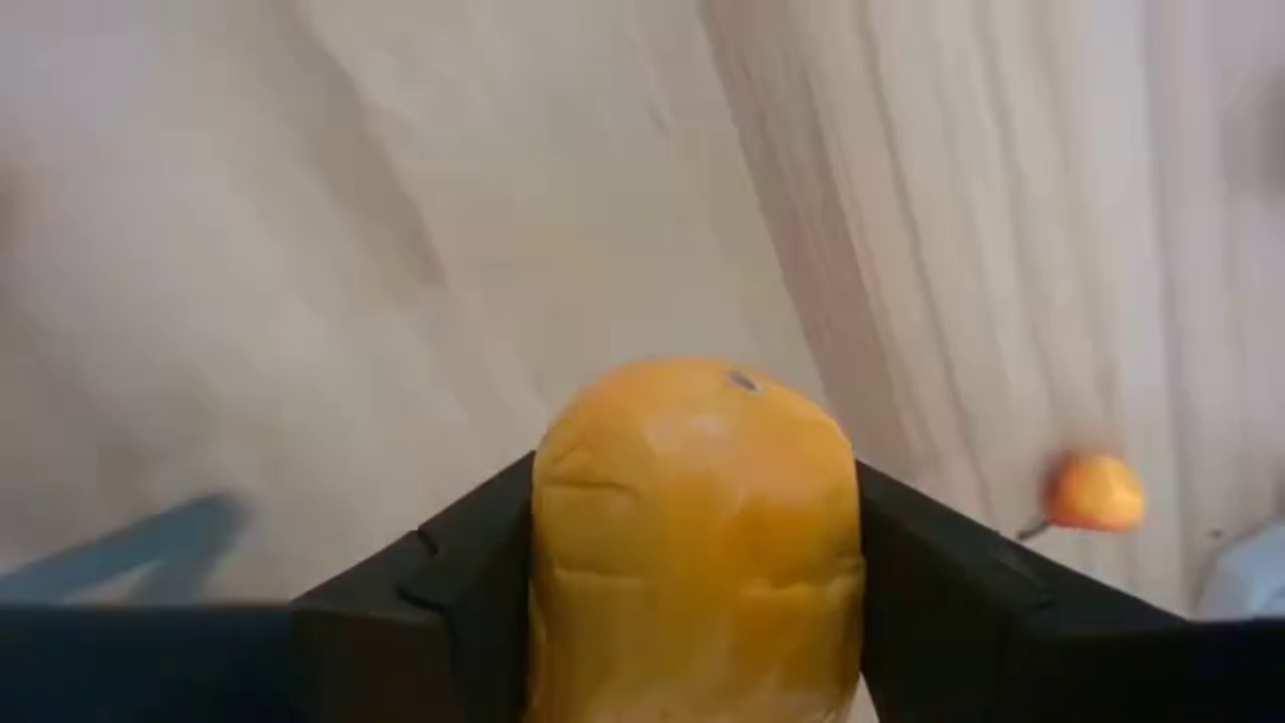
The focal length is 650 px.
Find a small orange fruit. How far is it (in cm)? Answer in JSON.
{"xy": [1095, 495], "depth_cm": 26.4}
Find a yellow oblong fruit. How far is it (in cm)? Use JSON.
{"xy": [697, 565], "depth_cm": 7.8}
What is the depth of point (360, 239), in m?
0.21
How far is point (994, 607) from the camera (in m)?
0.06
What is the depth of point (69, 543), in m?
0.24
